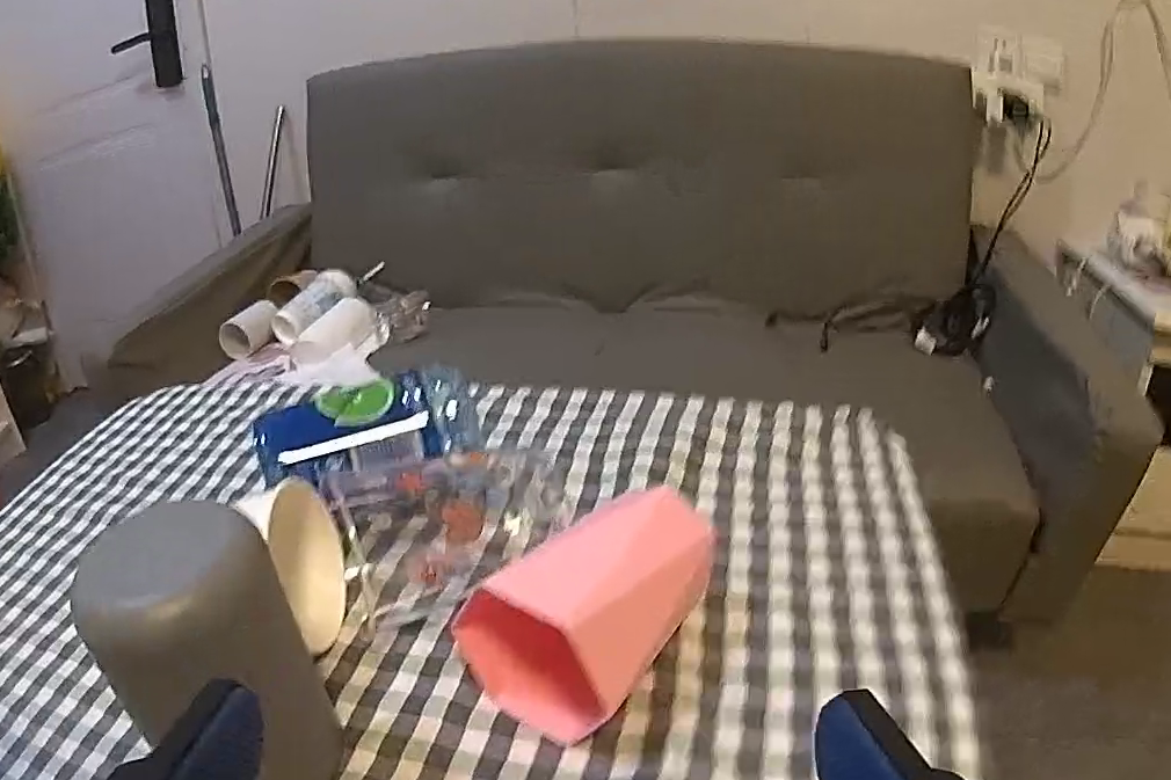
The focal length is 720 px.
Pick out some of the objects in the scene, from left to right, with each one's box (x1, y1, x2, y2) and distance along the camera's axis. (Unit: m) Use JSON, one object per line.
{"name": "gray sofa", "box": [96, 42, 1161, 622], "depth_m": 1.039}
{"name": "white paper cup", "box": [219, 300, 278, 359], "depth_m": 1.100}
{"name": "white paper cup", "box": [235, 479, 347, 656], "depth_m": 0.296}
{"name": "blue plastic package", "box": [252, 367, 482, 486], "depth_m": 0.338}
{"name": "white paper cup", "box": [272, 270, 356, 347], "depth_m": 1.145}
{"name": "white paper cup", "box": [291, 297, 374, 365], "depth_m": 1.083}
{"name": "clear plastic container", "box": [322, 451, 567, 633], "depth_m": 0.294}
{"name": "clear plastic container", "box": [373, 291, 431, 344], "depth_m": 1.071}

